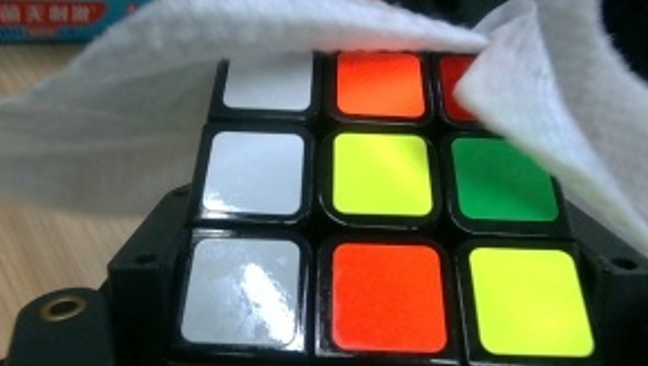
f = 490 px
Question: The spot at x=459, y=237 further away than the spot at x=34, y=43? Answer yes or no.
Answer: No.

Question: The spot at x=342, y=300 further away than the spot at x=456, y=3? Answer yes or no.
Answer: No.

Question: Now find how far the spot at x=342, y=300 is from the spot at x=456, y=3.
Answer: 6.1 centimeters.

